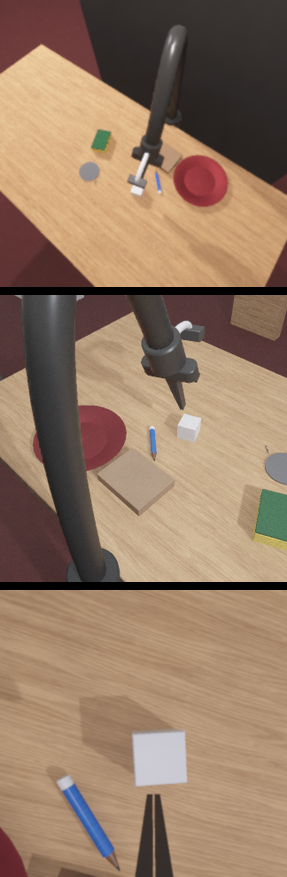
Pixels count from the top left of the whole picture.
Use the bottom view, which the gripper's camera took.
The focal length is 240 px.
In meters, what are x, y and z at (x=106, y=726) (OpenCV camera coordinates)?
(-0.035, -0.006, 0.226)

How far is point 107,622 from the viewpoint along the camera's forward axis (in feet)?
0.72

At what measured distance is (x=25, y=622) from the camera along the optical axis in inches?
8.55

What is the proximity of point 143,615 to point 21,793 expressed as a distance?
19.9 centimetres

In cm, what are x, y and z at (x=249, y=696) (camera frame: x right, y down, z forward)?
(10.4, -3.6, 23.2)

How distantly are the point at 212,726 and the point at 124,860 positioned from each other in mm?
156

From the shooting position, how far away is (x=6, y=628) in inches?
8.53

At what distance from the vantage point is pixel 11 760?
0.22m

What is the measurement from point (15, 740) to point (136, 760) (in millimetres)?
118

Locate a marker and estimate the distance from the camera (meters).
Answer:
(87,819), 0.218 meters

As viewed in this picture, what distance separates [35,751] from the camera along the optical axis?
0.736ft

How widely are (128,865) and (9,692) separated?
0.20 metres

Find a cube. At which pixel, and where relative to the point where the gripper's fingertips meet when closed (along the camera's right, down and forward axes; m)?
(159, 756), offset (0.007, -0.021, 0.052)

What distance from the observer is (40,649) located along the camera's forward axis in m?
0.22

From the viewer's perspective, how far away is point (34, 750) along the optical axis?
0.22 m

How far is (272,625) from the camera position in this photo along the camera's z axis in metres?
0.23
